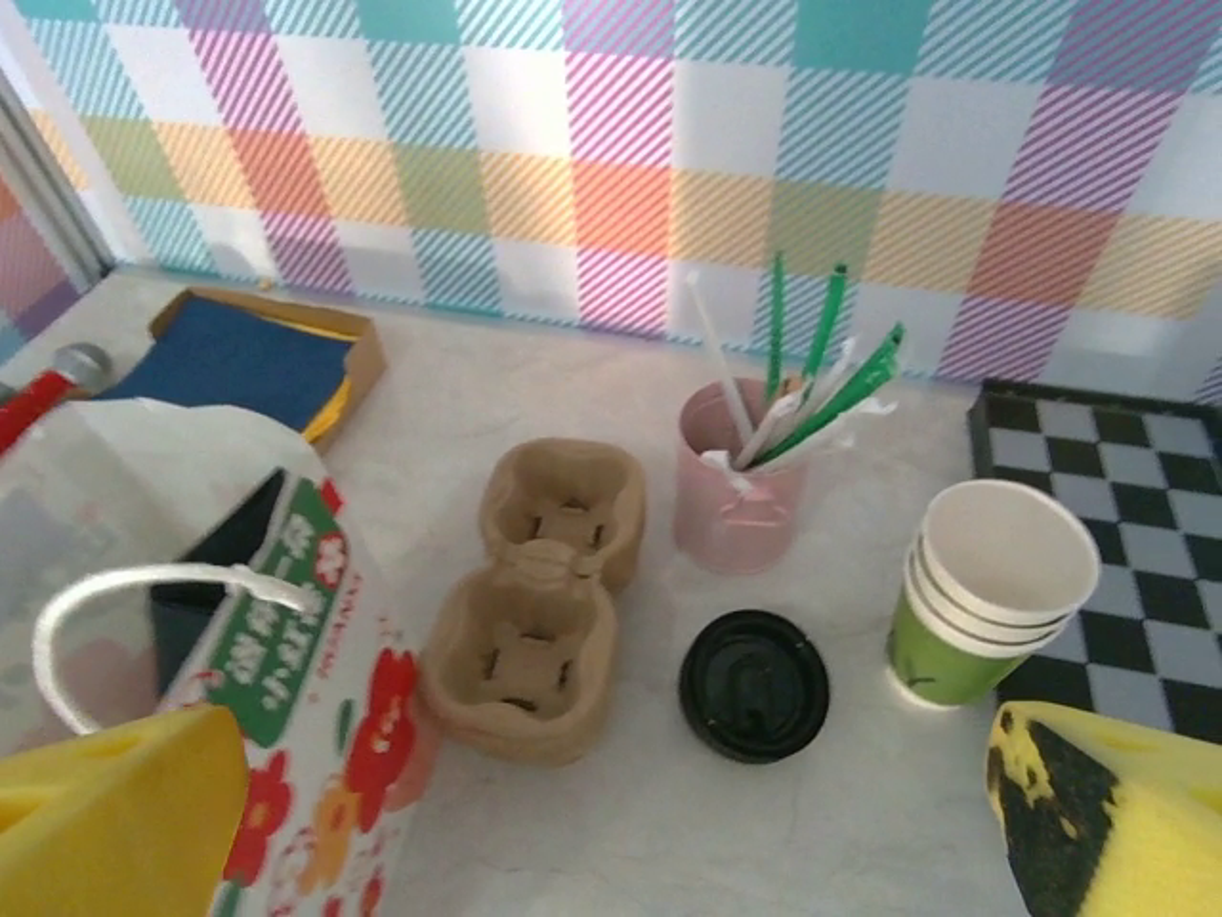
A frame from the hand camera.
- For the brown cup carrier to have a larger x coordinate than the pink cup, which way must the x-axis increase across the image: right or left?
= left
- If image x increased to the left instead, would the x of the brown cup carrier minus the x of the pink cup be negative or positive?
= positive
